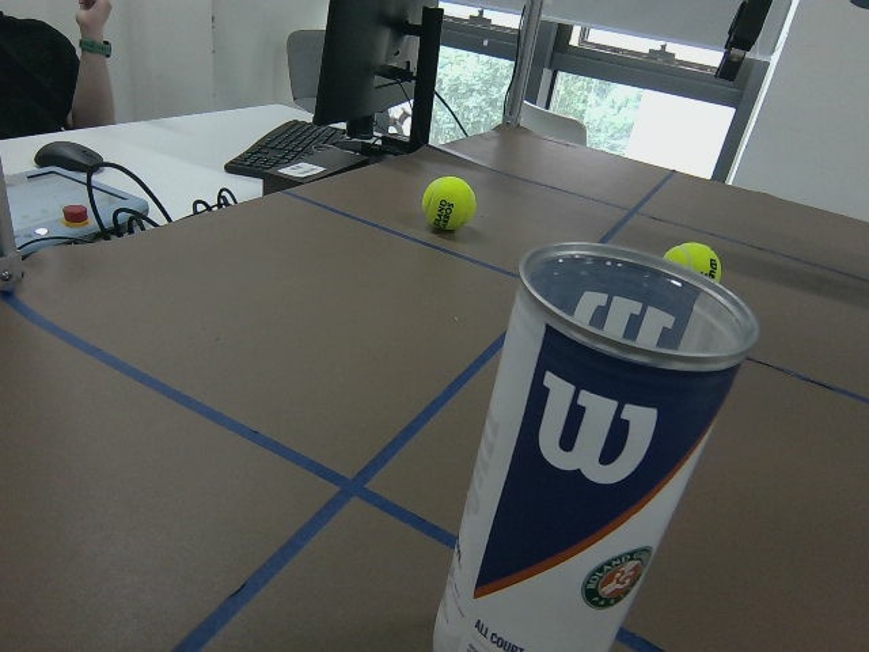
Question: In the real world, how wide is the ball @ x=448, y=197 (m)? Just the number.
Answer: 0.068

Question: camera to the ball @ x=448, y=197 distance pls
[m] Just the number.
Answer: 0.790

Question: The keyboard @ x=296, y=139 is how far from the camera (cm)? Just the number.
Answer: 140.4

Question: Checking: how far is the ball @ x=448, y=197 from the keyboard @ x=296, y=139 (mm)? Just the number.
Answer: 741

